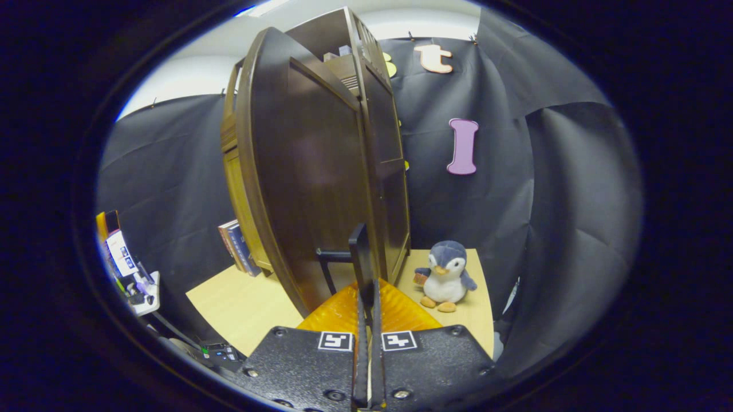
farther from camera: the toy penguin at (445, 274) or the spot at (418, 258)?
spot at (418, 258)

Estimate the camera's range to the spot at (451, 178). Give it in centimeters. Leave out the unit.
81

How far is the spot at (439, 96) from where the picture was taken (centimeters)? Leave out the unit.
68

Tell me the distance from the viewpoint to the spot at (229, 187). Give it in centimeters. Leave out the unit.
55

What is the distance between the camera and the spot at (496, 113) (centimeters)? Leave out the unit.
62

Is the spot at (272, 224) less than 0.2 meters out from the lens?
Yes

